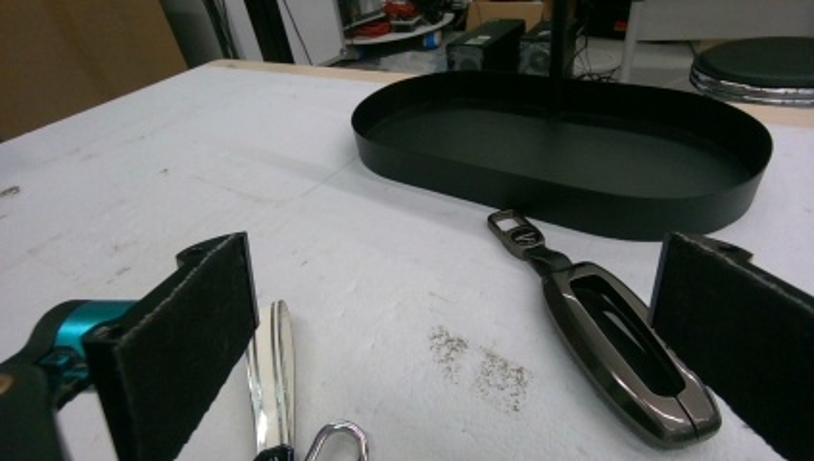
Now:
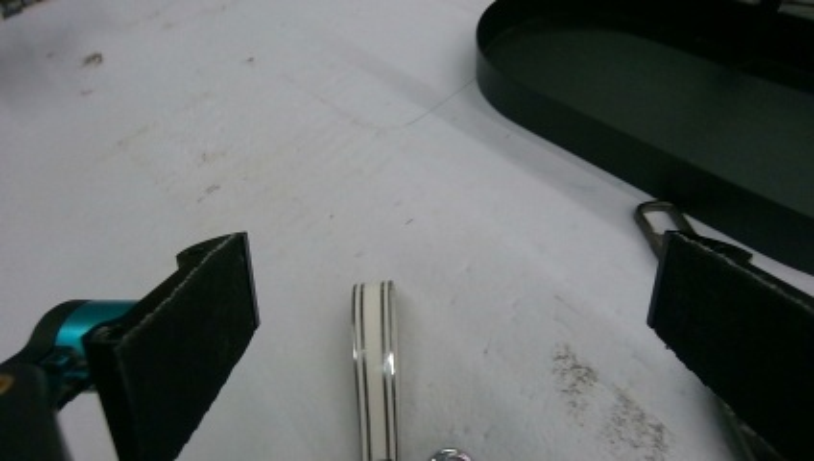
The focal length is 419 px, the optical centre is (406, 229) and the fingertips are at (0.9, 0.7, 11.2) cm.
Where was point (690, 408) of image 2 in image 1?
[542, 350]
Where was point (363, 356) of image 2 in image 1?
[258, 378]
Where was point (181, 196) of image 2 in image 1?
[90, 282]
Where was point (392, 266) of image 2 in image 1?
[289, 298]
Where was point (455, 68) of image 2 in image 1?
[342, 150]
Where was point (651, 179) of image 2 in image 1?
[499, 197]
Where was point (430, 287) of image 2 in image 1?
[323, 307]
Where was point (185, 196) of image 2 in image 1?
[94, 281]
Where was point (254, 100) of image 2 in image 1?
[167, 199]
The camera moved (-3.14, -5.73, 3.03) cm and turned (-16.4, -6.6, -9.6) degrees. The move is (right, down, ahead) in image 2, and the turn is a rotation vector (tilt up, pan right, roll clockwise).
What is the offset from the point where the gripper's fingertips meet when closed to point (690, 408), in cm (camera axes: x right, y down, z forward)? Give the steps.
Same point in image 1: (542, 350)
Lens distortion: small
Corrected for the turn = (542, 350) rotated by (16.4, 6.6, 9.6) degrees = (577, 254)
Disparity in y = 254 - 408 = -154 px
Pixels from centre = 254 - 229 = 25 px
Depth = (focal length × move down - pixels from centre × move ahead) / disparity = (419 × (-5.73) - 25 × 3.03) / (-154) = (-2400.87 - 75.75) / (-154) = -2476.62 / (-154) = 16.1 cm
Right of the camera = (x - centre x) × depth / focal length = (690 - 406) × 16.1 / 419 = 10.9 cm
Down from the camera = (y - centre y) × depth / focal length = (408 - 229) × 16.1 / 419 = 6.9 cm
From the fingertips = (right, down, depth) - fingertips = (10.9, 6.9, 16.1) - (0.9, 0.7, 11.2) = (10.0, 6.2, 4.9) cm
If I closed now, would that point be between the fingertips? no
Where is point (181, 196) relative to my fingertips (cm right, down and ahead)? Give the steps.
Same point in image 1: (90, 282)
Lens distortion: small
Corrected for the turn = (90, 282) rotated by (16.4, 6.6, 9.6) degrees = (160, 115)
Disparity in y = 115 - 196 = -81 px
Pixels from centre = 115 - 229 = -114 px
Depth = (focal length × move down - pixels from centre × move ahead) / disparity = (419 × (-5.73) - (-114) × 3.03) / (-81) = (-2400.87 - (-345.42)) / (-81) = -2055.45 / (-81) = 25.4 cm
Right of the camera ≈ -13.8 cm
Down from the camera ≈ -2.0 cm
From the fingertips = (right, down, depth) - fingertips = (-13.8, -2.0, 25.4) - (0.9, 0.7, 11.2) = (-14.7, -2.7, 14.2) cm
If I closed now, would that point be between the fingertips? no
